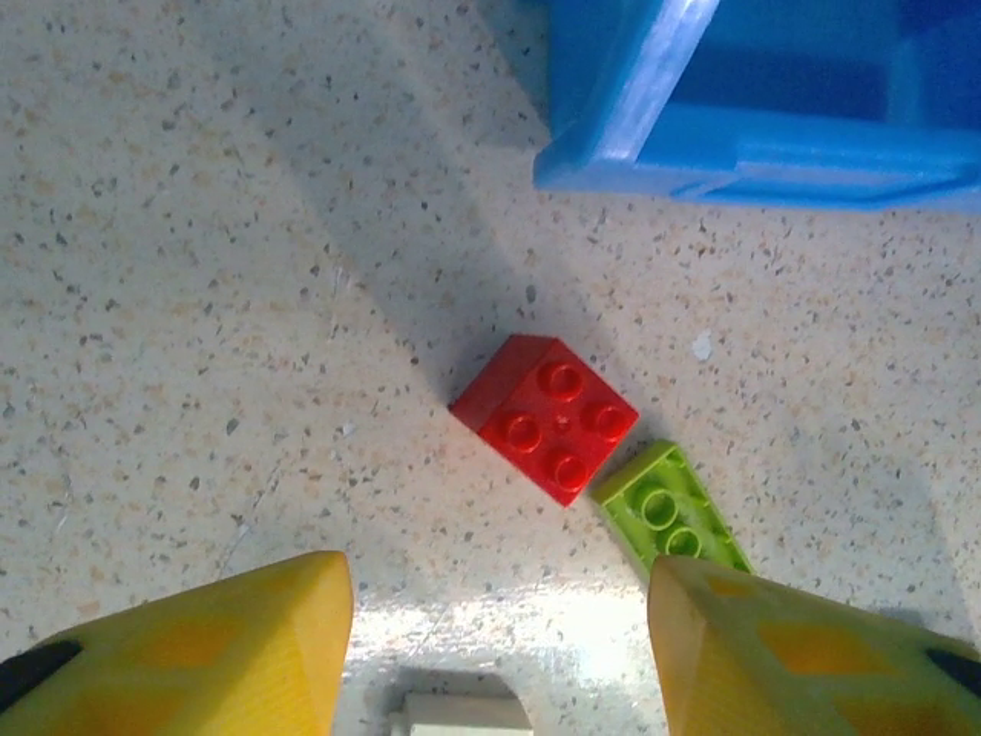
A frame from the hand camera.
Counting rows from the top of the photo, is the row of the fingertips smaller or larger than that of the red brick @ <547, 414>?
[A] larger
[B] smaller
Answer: [A] larger
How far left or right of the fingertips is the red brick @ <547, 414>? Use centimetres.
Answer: Right: 1.2 centimetres.
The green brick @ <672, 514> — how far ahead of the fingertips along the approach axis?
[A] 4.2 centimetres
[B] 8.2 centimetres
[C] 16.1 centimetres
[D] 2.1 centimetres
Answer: [B] 8.2 centimetres
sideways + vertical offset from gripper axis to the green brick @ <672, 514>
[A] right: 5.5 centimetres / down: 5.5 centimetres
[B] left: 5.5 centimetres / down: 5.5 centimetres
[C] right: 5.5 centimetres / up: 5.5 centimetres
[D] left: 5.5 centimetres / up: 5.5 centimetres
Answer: [A] right: 5.5 centimetres / down: 5.5 centimetres
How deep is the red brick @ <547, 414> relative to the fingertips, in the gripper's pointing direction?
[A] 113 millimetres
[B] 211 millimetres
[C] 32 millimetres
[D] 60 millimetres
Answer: [D] 60 millimetres
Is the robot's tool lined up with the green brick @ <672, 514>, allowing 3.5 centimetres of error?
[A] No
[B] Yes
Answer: [A] No
